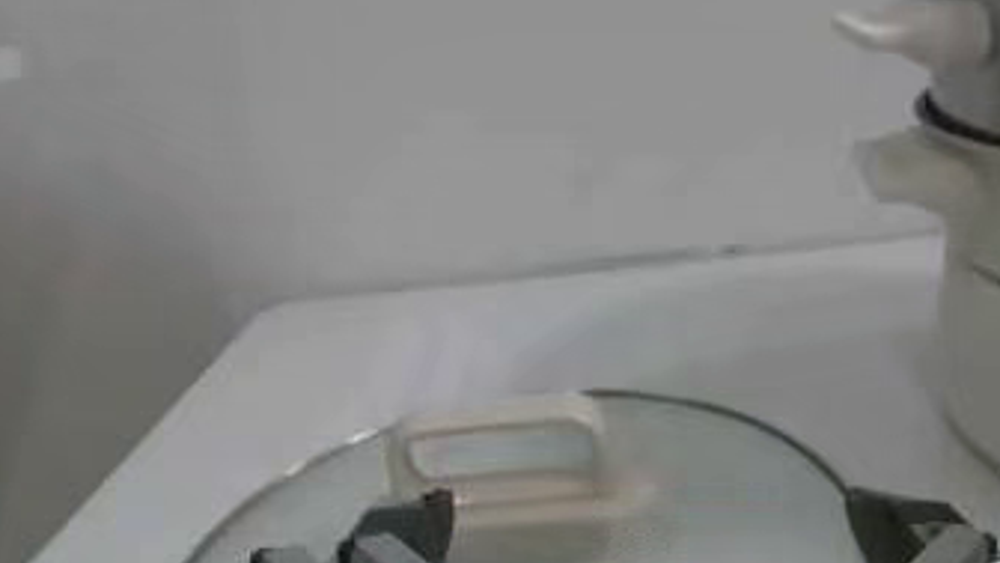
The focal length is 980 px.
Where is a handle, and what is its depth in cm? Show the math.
Location: (596, 490)
Endpoints: (388, 465), (611, 455)
Span in pixels = √((611 − 388)² + (465 − 455)²) = 223 px
True span ≈ 8.7 cm
Distance from the camera = focal length × true span ÷ span in pixels = 980 × 8.7 ÷ 223 = 38.2 cm
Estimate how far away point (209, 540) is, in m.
0.433
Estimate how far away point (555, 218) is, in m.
0.730
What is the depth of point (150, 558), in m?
0.431
